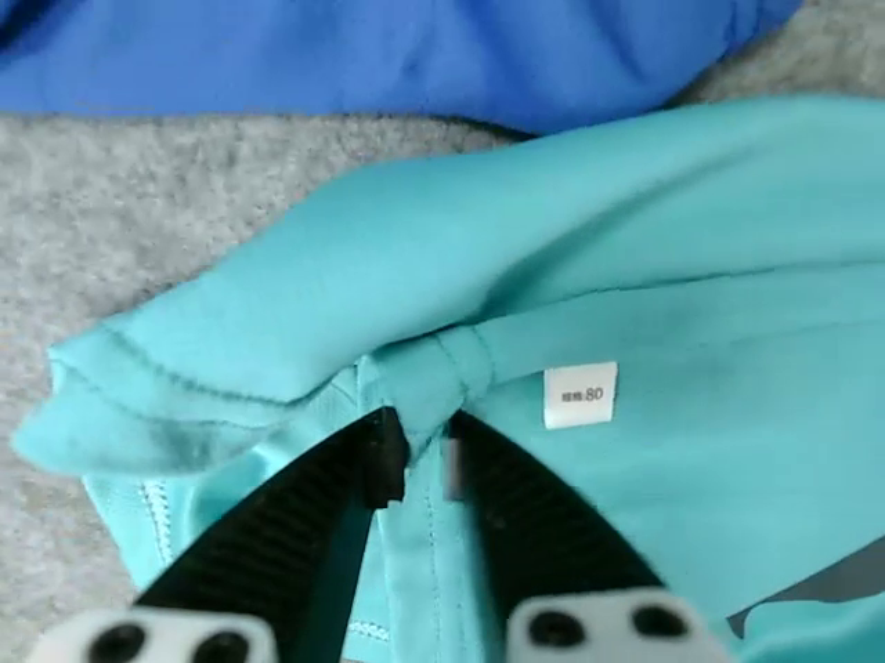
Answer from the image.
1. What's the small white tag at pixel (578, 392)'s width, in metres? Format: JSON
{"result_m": 0.016}
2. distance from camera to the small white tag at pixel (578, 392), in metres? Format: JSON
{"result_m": 0.149}
